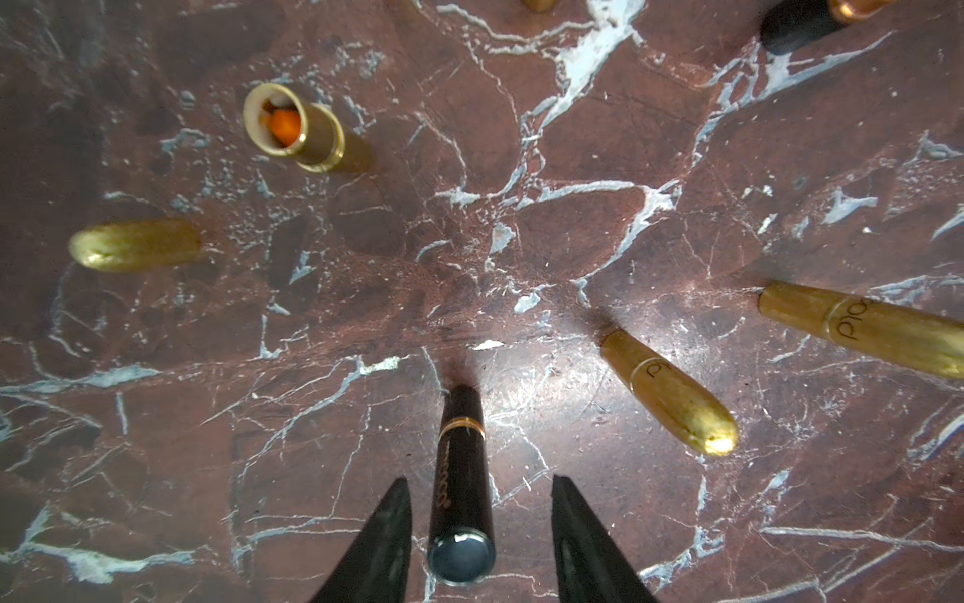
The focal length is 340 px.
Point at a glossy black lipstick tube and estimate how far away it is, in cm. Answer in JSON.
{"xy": [460, 530], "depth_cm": 9.5}
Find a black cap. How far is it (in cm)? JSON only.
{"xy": [798, 21], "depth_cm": 12.9}
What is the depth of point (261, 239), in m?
0.152
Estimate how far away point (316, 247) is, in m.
0.154
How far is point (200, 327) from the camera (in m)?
0.160
